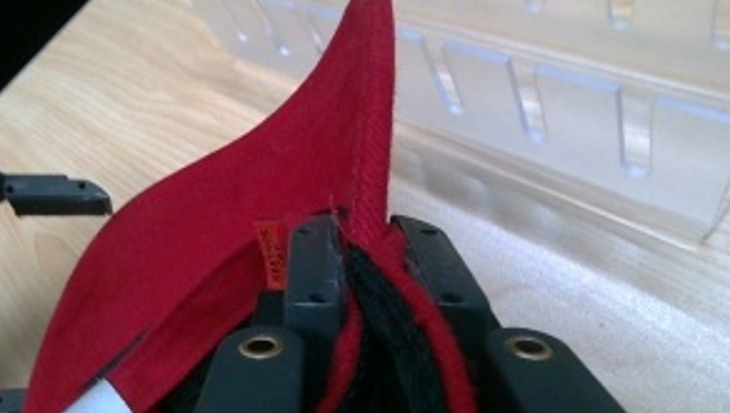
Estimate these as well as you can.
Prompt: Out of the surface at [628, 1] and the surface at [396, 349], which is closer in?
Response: The surface at [396, 349].

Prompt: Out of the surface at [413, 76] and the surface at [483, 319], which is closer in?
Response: The surface at [483, 319].

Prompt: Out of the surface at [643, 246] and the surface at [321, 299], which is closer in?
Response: The surface at [321, 299].

